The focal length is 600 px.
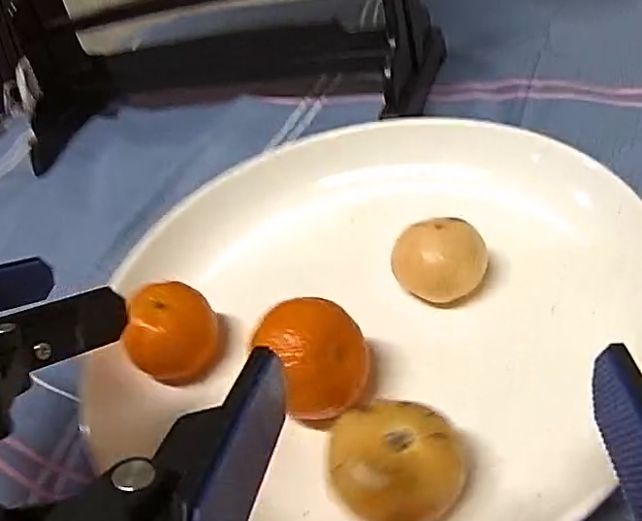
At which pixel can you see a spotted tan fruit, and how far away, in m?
[398,466], 0.176 m

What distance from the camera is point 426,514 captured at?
0.17m

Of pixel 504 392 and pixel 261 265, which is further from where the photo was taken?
pixel 261 265

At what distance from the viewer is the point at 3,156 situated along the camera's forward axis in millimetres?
537

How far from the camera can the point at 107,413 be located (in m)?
0.24

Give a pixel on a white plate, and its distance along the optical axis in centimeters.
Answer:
[548,193], 26.7 centimeters

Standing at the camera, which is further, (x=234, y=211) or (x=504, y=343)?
(x=234, y=211)

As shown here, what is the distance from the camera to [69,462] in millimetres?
255

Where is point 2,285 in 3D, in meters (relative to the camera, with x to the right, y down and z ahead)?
(-0.135, 0.013, 0.225)

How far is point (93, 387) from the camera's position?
243 millimetres

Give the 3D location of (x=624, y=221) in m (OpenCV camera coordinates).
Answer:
(0.128, -0.015, 0.230)

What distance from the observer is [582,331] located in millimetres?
221

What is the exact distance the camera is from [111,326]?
0.19 m

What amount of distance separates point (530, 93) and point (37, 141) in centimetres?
41.9

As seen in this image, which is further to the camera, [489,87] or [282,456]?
[489,87]

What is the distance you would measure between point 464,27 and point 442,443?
373mm

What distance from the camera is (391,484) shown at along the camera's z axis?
0.567ft

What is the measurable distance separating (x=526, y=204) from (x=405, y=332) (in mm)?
87

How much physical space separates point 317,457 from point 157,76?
1.220ft
